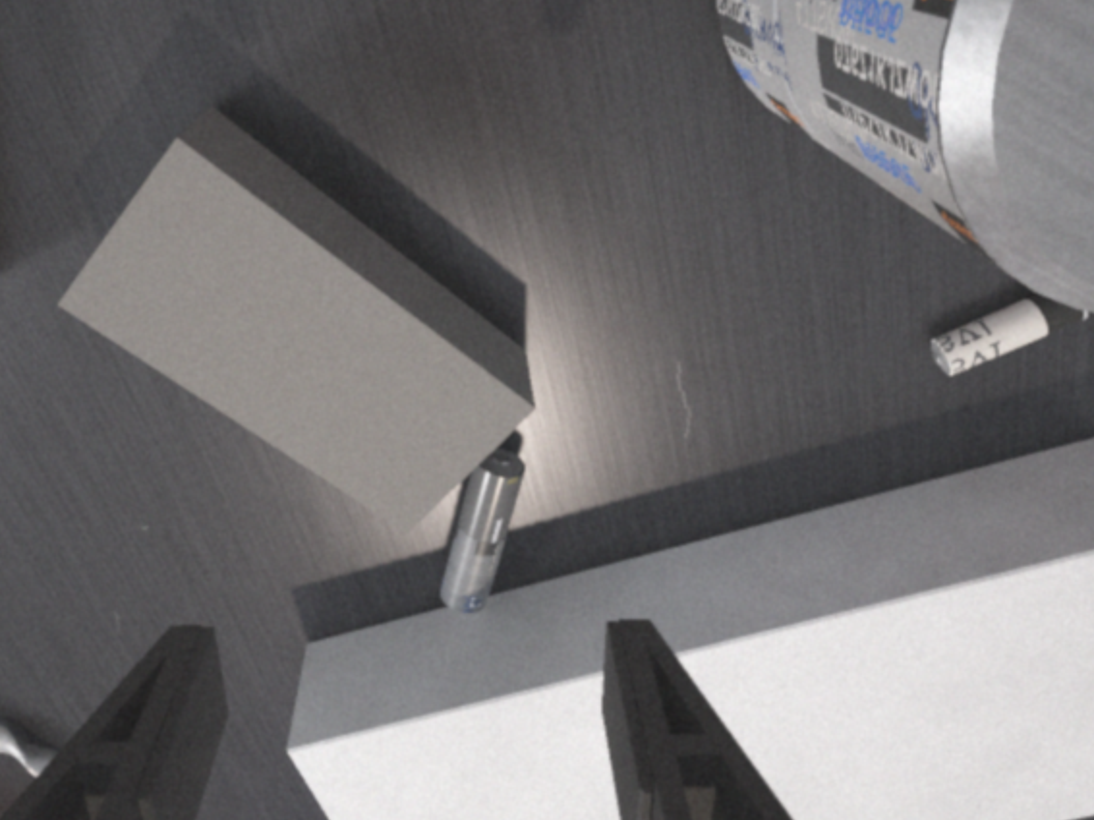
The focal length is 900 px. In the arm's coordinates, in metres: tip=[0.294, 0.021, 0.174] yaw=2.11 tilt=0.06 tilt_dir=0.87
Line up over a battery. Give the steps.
Battery: at (482, 530)
Where the gripper would land: (427, 385)
Error right in the picture ≈ 0.013 m
Error up in the picture ≈ -0.056 m
Picture right, in the arm's axes = (cos(yaw), sin(yaw)) = (cos(2.11), sin(2.11)) = (-0.513, 0.858)
Picture up, in the arm's axes = (-sin(yaw), cos(yaw)) = (-0.858, -0.513)
Move = error right × picture right + error up × picture up = 0.013 × (-0.513, 0.858) + (-0.056) × (-0.858, -0.513) = (0.041, 0.040) m
Goal = tip + move = (0.294, 0.021) + (0.041, 0.040) = (0.335, 0.061) m
Distance to move = √(0.041² + 0.040²) = 0.057 m
Lined up before moving (within 0.02 m)? 0.057 ≥ 0.02, so no
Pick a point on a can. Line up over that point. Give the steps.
Can: at (936, 58)
Where the gripper would land: (427, 385)
Error right in the picture ≈ 0.066 m
Error up in the picture ≈ 0.084 m
Picture right, in the arm's axes = (cos(yaw), sin(yaw)) = (cos(2.11), sin(2.11)) = (-0.513, 0.858)
Picture up, in the arm's axes = (-sin(yaw), cos(yaw)) = (-0.858, -0.513)
Move = error right × picture right + error up × picture up = 0.066 × (-0.513, 0.858) + 0.084 × (-0.858, -0.513) = (-0.106, 0.014) m
Goal = tip + move = (0.294, 0.021) + (-0.106, 0.014) = (0.188, 0.035) m
Distance to move = √((-0.106)² + 0.014²) = 0.107 m
Lined up before moving (within 0.02 m)? 0.107 ≥ 0.02, so no
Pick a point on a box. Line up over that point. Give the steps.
Box: at (793, 643)
Where the gripper would land: (427, 385)
Error right in the picture ≈ 0.094 m
Error up in the picture ≈ -0.073 m
Picture right, in the arm's axes = (cos(yaw), sin(yaw)) = (cos(2.11), sin(2.11)) = (-0.513, 0.858)
Picture up, in the arm's axes = (-sin(yaw), cos(yaw)) = (-0.858, -0.513)
Move = error right × picture right + error up × picture up = 0.094 × (-0.513, 0.858) + (-0.073) × (-0.858, -0.513) = (0.014, 0.118) m
Goal = tip + move = (0.294, 0.021) + (0.014, 0.118) = (0.308, 0.139) m
Distance to move = √(0.014² + 0.118²) = 0.119 m
Lined up before moving (within 0.02 m)? 0.119 ≥ 0.02, so no
